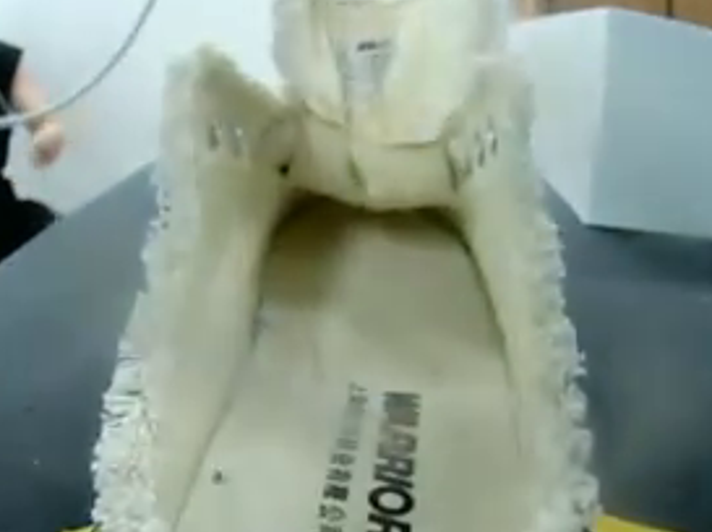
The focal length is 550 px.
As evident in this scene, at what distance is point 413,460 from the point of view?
0.110m

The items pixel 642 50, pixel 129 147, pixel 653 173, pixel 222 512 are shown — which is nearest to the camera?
pixel 222 512

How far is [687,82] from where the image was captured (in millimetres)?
291

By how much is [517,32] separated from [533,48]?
87mm

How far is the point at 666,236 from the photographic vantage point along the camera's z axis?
328mm

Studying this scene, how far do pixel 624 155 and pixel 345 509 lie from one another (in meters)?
0.304

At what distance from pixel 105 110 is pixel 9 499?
5.476 feet

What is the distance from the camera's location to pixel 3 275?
0.270 meters

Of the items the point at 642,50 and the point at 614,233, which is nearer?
the point at 642,50

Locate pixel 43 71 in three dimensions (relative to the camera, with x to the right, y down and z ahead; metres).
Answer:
(-1.004, -0.651, 1.507)

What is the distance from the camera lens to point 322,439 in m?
0.115

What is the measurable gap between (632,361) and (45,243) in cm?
33.1

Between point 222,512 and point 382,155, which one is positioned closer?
point 222,512

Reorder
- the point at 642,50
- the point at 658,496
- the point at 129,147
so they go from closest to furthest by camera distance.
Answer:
the point at 658,496 → the point at 642,50 → the point at 129,147

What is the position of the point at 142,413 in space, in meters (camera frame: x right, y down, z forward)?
(-0.037, 0.025, 0.088)

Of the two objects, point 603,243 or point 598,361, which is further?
point 603,243

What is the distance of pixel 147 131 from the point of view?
156.2 centimetres

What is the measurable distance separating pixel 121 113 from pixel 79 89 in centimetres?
17.6

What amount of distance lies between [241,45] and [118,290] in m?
1.376

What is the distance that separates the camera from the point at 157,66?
148.6 centimetres

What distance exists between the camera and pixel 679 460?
0.137 m

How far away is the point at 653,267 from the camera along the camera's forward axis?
0.910ft

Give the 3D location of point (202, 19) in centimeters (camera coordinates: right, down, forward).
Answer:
(-43.6, -71.0, 142.8)
